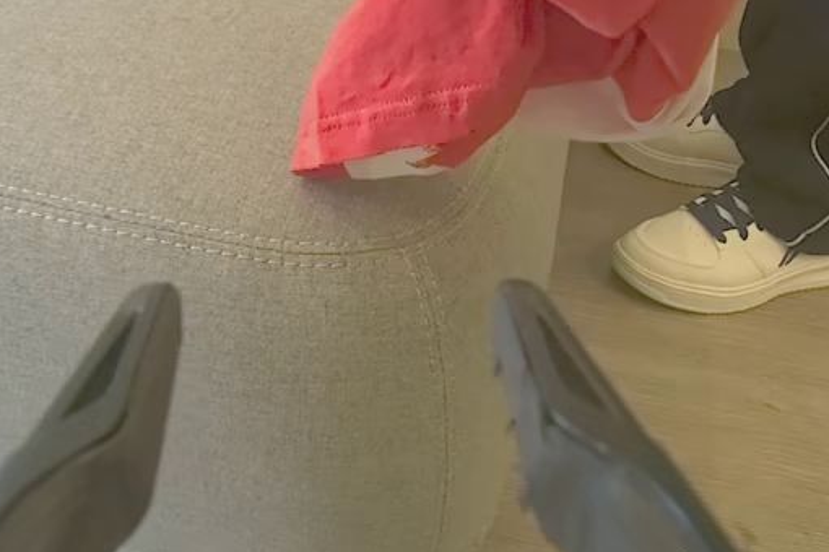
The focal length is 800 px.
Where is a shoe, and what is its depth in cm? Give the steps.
Pixel: (699, 260)
Opposite edges: (724, 188), (757, 305)
Apparent size = sqrt((757 - 724)**2 + (305 - 188)**2) = 122 px
Actual size ~ 12.2 cm
Depth = focal length * actual size / apparent size = 800 * 12.2 / 122 = 80.0 cm
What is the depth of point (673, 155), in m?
0.976
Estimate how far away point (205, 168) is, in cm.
34.8
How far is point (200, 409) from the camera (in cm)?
35.2
